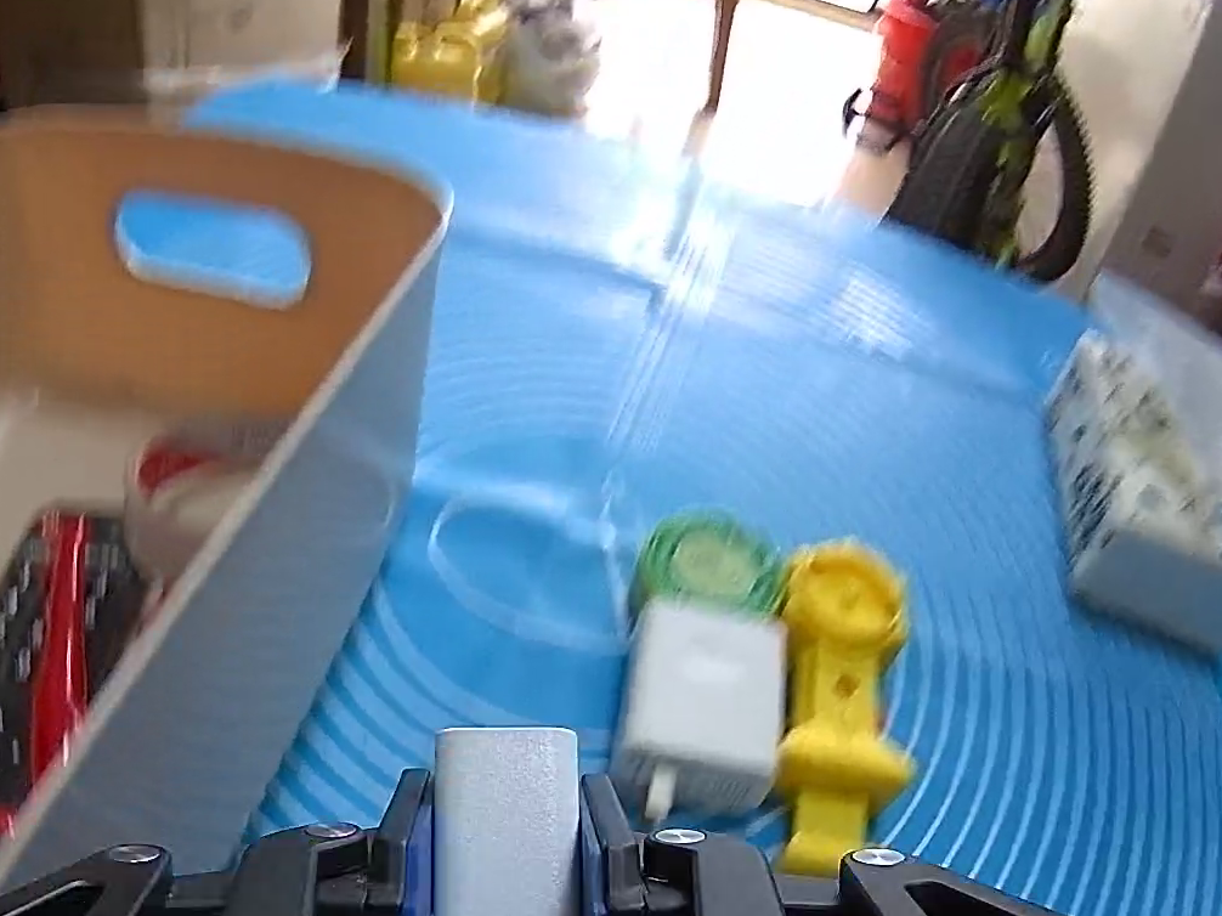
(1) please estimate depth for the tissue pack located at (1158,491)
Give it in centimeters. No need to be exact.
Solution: Looks like 29 centimeters.
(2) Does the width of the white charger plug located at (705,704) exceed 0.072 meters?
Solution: no
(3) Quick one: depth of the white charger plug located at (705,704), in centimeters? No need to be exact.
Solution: It's about 25 centimeters away.
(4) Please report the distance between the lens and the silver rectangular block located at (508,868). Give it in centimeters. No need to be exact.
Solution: 12 centimeters or so.
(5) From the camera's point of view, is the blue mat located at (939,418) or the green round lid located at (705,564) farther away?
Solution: It would be the blue mat.
